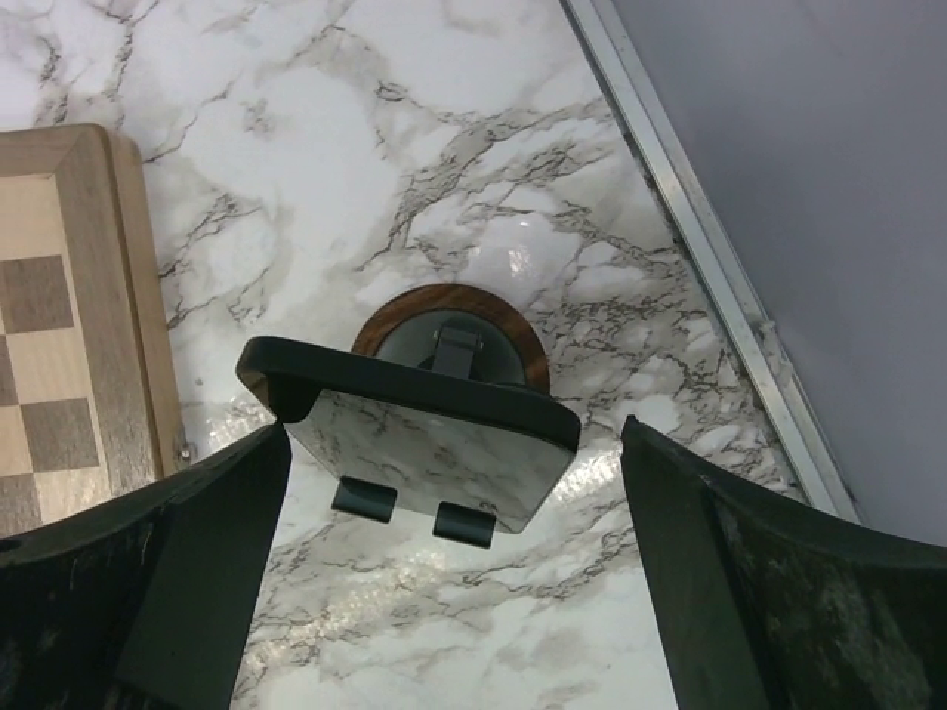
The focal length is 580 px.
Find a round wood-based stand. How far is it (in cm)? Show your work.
Position in the image: (425, 329)
Opposite edges: (376, 313), (540, 347)
Span in the image = √((540 − 376)² + (347 − 313)²) = 167 px
Actual span ≈ 7.6 cm
Depth = focal length × actual span / span in the image = 580 × 7.6 / 167 = 26.4 cm
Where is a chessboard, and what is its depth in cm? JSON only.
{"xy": [91, 413], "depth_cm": 24.9}
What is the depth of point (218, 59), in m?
0.257
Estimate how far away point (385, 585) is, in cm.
28.4
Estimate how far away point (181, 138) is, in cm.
26.0
